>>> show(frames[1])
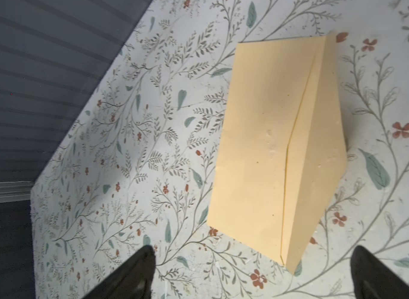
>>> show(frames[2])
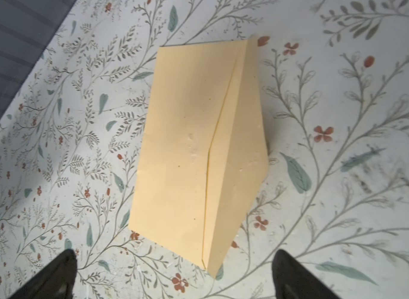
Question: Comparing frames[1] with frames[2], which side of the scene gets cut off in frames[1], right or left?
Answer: right

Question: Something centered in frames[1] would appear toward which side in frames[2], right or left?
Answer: left

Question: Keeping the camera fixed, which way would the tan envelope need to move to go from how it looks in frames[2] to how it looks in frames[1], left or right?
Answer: right

